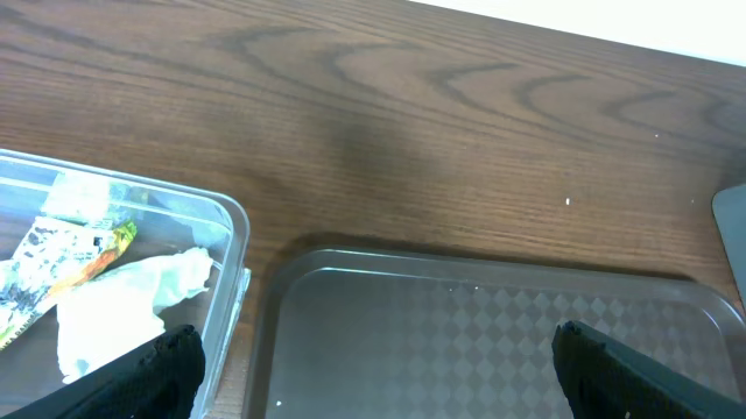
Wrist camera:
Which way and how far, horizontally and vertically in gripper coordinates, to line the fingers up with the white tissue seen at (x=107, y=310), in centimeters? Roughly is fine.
left: 16 centimeters and down: 8 centimeters
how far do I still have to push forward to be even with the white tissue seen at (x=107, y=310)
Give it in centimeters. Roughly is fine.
approx. 11 centimeters
